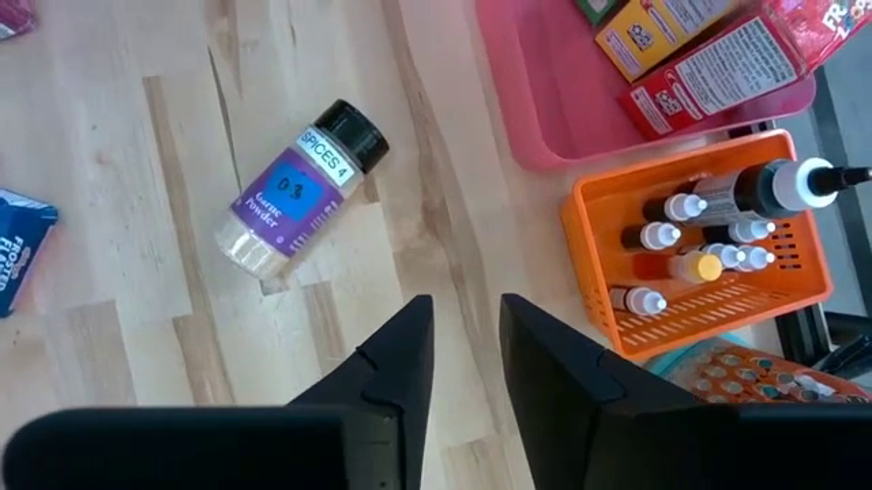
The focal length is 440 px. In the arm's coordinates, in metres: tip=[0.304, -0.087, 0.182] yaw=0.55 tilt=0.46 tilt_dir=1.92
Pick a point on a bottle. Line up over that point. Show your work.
Bottle: at (294, 196)
Spot straight below the gripper: (422, 297)
Gap right in the image ≈ -0.075 m
Gap up in the image ≈ 0.058 m
Image right, in the arm's axes = (cos(yaw), sin(yaw)) = (cos(0.55), sin(0.55)) = (0.853, 0.523)
Image up, in the arm's axes = (-sin(yaw), cos(yaw)) = (-0.523, 0.853)
Move = gap right × image right + gap up × image up = -0.075 × (0.853, 0.523) + 0.058 × (-0.523, 0.853) = (-0.094, 0.010) m
New position = tip + move = (0.304, -0.087) + (-0.094, 0.010) = (0.210, -0.077) m
Distance to move = √((-0.094)² + 0.010²) = 0.095 m
Lined up before moving (within 0.02 m)? 0.095 ≥ 0.02, so no
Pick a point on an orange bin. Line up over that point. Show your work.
Orange bin: at (713, 308)
Spot straight below the gripper: (422, 297)
Gap right in the image ≈ 0.193 m
Gap up in the image ≈ -0.007 m
Image right, in the arm's axes = (cos(yaw), sin(yaw)) = (cos(0.55), sin(0.55)) = (0.853, 0.523)
Image up, in the arm's axes = (-sin(yaw), cos(yaw)) = (-0.523, 0.853)
Move = gap right × image right + gap up × image up = 0.193 × (0.853, 0.523) + (-0.007) × (-0.523, 0.853) = (0.168, 0.095) m
New position = tip + move = (0.304, -0.087) + (0.168, 0.095) = (0.472, 0.008) m
Distance to move = √(0.168² + 0.095²) = 0.193 m
Lined up before moving (within 0.02 m)? 0.193 ≥ 0.02, so no
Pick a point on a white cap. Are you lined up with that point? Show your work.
White cap: at (792, 188)
Spot straight below the gripper: (422, 297)
Gap right in the image ≈ 0.194 m
Gap up in the image ≈ 0.060 m
Image right, in the arm's axes = (cos(yaw), sin(yaw)) = (cos(0.55), sin(0.55)) = (0.853, 0.523)
Image up, in the arm's axes = (-sin(yaw), cos(yaw)) = (-0.523, 0.853)
Move = gap right × image right + gap up × image up = 0.194 × (0.853, 0.523) + 0.060 × (-0.523, 0.853) = (0.134, 0.153) m
New position = tip + move = (0.304, -0.087) + (0.134, 0.153) = (0.438, 0.066) m
Distance to move = √(0.134² + 0.153²) = 0.203 m
Lined up (within 0.02 m)? 0.203 ≥ 0.02, so no
